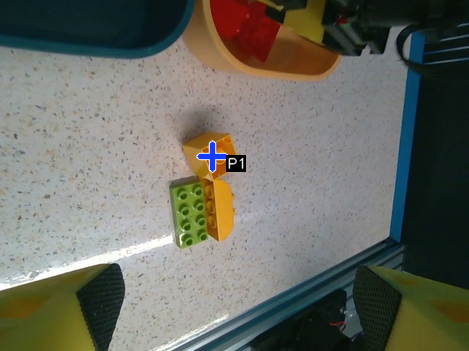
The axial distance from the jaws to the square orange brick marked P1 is 16.1 centimetres.
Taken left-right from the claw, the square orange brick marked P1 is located 2.4 centimetres to the left.
